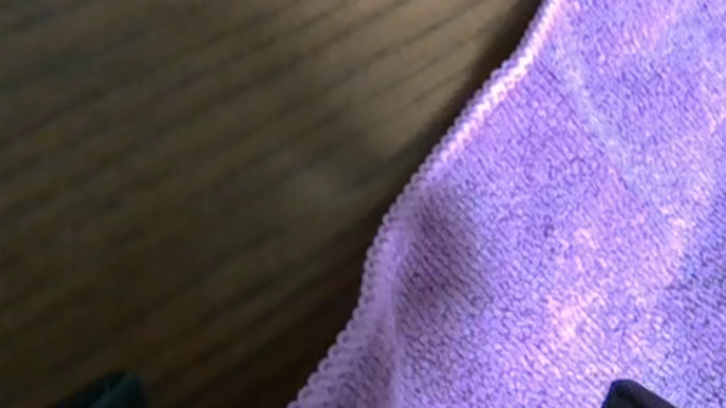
### Which of the point at x=203, y=126 or the point at x=664, y=95 is the shorter distance from the camera?
a) the point at x=664, y=95
b) the point at x=203, y=126
b

### Guess how far the point at x=238, y=149 is from the lens.
a) 0.107 m
b) 0.207 m
a

### Is the point at x=313, y=265 further away from the camera than the point at x=590, y=246?
a) Yes
b) No
b

